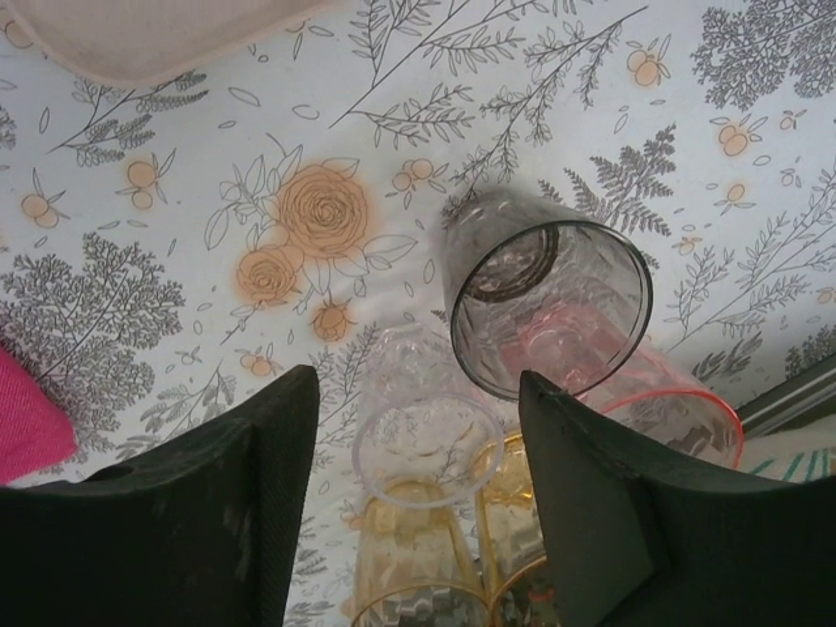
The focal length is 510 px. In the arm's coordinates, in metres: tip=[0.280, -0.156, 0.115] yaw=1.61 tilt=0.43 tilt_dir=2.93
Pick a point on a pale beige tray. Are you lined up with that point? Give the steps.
Pale beige tray: at (114, 42)
Going straight down, the gripper lands at: (394, 255)
Error right in the image ≈ -0.104 m
Error up in the image ≈ 0.091 m
Image right, in the arm's axes = (cos(yaw), sin(yaw)) = (cos(1.61), sin(1.61)) = (-0.039, 0.999)
Image up, in the arm's axes = (-sin(yaw), cos(yaw)) = (-0.999, -0.039)
Move = error right × image right + error up × image up = -0.104 × (-0.039, 0.999) + 0.091 × (-0.999, -0.039) = (-0.087, -0.107) m
Goal = tip + move = (0.280, -0.156) + (-0.087, -0.107) = (0.193, -0.263) m
Distance to move = √((-0.087)² + (-0.107)²) = 0.138 m
Lined up (within 0.02 m)? 0.138 ≥ 0.02, so no
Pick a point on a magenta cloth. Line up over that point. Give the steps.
Magenta cloth: at (35, 431)
Going straight down, the gripper lands at: (394, 255)
Error right in the image ≈ -0.176 m
Error up in the image ≈ -0.074 m
Image right, in the arm's axes = (cos(yaw), sin(yaw)) = (cos(1.61), sin(1.61)) = (-0.039, 0.999)
Image up, in the arm's axes = (-sin(yaw), cos(yaw)) = (-0.999, -0.039)
Move = error right × image right + error up × image up = -0.176 × (-0.039, 0.999) + (-0.074) × (-0.999, -0.039) = (0.081, -0.173) m
Goal = tip + move = (0.280, -0.156) + (0.081, -0.173) = (0.361, -0.329) m
Distance to move = √(0.081² + (-0.173)²) = 0.191 m
Lined up before moving (within 0.02 m)? 0.191 ≥ 0.02, so no
